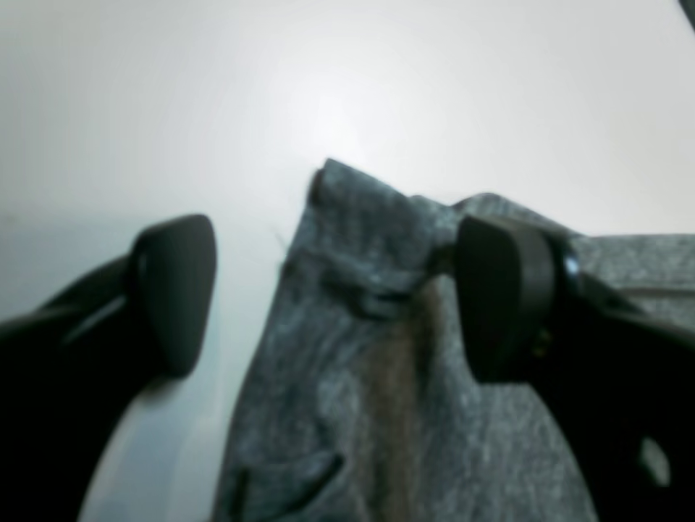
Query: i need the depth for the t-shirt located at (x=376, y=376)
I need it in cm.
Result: About 12.2 centimeters
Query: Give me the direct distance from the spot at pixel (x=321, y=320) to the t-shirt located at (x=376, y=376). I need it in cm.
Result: About 2.4 centimeters
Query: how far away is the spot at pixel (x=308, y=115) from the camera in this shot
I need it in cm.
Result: About 14.6 centimeters
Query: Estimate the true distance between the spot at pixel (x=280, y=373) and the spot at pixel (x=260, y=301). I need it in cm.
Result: About 2.5 centimeters
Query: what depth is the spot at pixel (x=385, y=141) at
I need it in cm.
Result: About 15.3 centimeters
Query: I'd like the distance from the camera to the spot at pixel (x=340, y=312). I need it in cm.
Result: About 12.2 centimeters
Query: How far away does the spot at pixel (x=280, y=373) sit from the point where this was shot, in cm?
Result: About 11.7 centimeters
